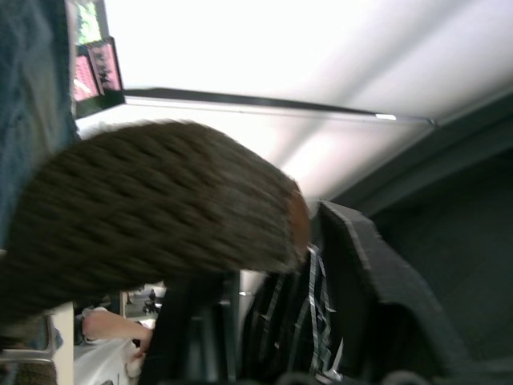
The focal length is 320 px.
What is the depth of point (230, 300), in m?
0.069
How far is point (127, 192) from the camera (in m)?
0.063
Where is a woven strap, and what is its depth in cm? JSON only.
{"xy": [152, 202], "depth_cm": 6.2}
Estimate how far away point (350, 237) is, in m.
0.072
